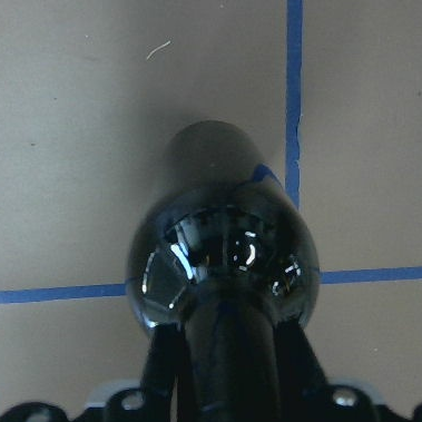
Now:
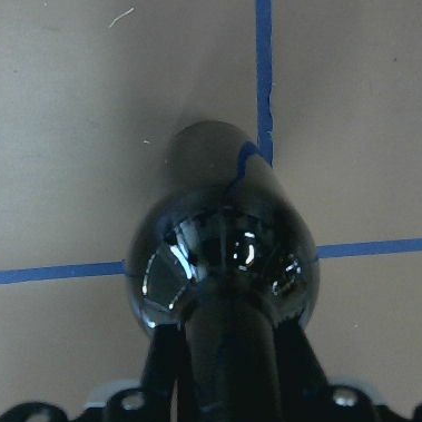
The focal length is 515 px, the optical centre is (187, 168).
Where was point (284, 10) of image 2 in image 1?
[314, 45]
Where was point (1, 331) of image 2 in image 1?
[30, 347]
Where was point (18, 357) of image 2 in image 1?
[45, 374]
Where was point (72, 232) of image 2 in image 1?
[103, 253]
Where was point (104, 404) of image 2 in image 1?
on the gripper
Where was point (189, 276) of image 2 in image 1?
moved
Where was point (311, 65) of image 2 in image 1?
[338, 97]
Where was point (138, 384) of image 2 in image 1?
on the gripper
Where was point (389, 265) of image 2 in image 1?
[409, 291]
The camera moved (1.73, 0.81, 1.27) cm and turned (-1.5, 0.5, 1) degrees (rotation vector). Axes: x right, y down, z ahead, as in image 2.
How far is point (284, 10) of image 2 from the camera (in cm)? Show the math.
Same point in image 1: (314, 45)
Lens distortion: small
With the camera's turn undone = (314, 45) rotated by (1.5, -0.5, -1) degrees = (308, 29)
Parallax in x = 308 - 284 = 24 px
Pixels from centre = 308 - 187 = 121 px
Depth = (focal length * move right - pixels from centre * move ahead) / parallax = (515 * 1.73 - 121 * 1.27) / 24 = (890.95 - 153.67) / 24 = 737.28 / 24 = 30.7 cm
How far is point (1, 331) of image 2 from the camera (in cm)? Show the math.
Same point in image 1: (30, 347)
Lens distortion: small
With the camera's turn undone = (30, 347) rotated by (1.5, -0.5, -1) degrees = (29, 335)
Parallax in x = 29 - 1 = 28 px
Pixels from centre = 29 - 187 = -158 px
Depth = (focal length * move right - pixels from centre * move ahead) / parallax = (515 * 1.73 - (-158) * 1.27) / 28 = (890.95 - (-200.66)) / 28 = 1091.61 / 28 = 39.0 cm
